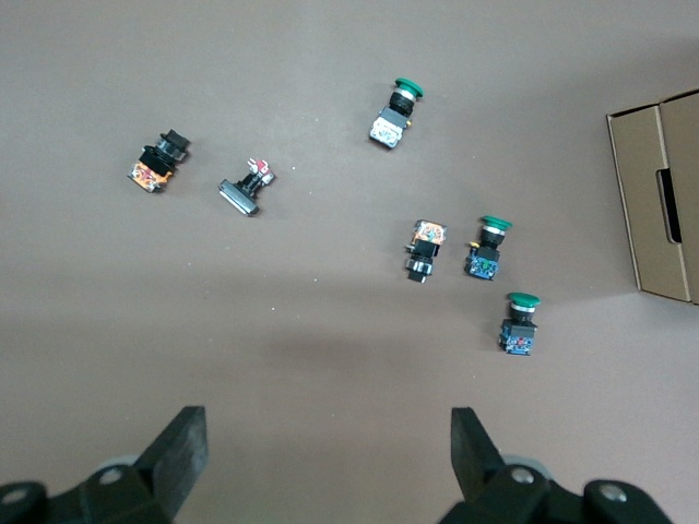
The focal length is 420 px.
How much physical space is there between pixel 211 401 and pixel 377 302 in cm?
26.0

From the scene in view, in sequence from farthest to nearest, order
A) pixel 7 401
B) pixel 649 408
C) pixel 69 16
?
pixel 649 408 → pixel 7 401 → pixel 69 16

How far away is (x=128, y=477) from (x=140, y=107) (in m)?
0.514

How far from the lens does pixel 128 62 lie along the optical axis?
1.653 ft

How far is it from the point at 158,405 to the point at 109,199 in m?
0.278

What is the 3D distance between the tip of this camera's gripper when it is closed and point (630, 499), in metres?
0.102

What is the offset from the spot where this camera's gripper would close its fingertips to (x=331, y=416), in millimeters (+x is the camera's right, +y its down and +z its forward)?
(-18, 150, 414)

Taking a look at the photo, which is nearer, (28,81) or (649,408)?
(28,81)

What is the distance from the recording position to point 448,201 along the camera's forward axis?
545 mm

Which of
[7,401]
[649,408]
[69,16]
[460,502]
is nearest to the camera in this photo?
[460,502]

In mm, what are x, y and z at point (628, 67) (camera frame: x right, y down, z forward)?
(352, -251, 534)

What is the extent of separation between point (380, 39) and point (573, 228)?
348mm

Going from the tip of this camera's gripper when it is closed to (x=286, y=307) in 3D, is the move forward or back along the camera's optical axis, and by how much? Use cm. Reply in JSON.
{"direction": "forward", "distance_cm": 39.1}

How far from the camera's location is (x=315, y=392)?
22.53 inches

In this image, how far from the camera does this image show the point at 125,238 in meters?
0.532

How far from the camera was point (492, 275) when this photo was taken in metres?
0.539

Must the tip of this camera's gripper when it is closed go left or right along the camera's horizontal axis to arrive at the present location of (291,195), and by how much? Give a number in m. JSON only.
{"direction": "left", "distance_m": 0.067}

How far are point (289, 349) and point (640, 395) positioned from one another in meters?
0.500

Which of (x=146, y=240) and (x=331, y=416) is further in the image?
(x=331, y=416)

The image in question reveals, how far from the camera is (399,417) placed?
0.583 m

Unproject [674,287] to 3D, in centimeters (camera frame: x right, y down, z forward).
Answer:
(39.2, 2.9, 51.0)

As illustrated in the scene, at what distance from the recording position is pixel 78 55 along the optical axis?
500 mm

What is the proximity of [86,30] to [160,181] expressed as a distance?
0.199 m

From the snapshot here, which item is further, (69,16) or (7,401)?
(7,401)

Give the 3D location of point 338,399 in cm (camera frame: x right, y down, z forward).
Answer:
(-2.0, 18.4, 57.5)

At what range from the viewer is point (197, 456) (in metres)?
0.143

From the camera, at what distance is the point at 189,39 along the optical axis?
50.4 centimetres
